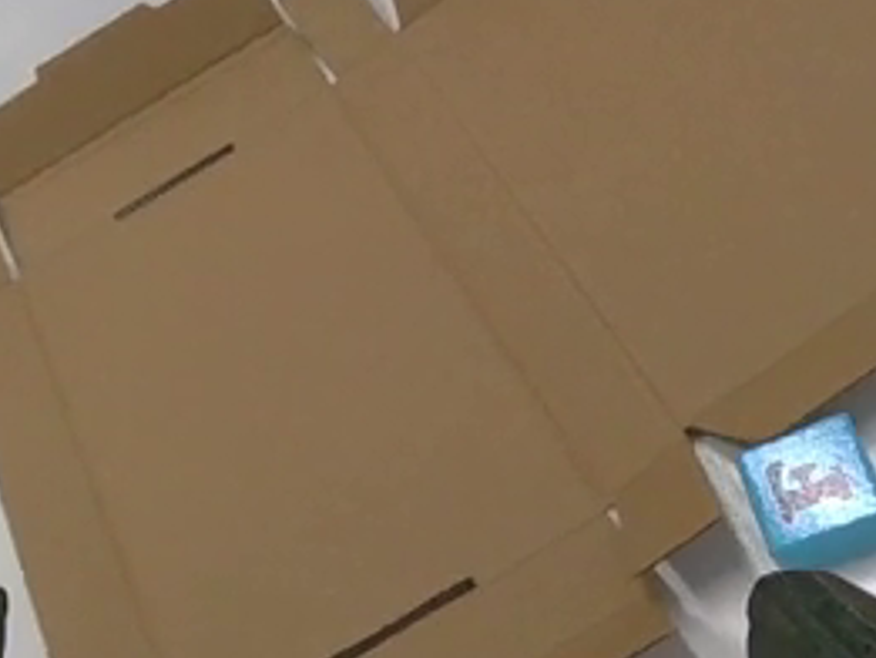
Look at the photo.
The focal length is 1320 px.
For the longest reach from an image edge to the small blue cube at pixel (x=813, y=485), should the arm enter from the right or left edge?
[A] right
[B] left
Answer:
B
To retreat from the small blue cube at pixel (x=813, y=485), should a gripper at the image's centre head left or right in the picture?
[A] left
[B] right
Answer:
A
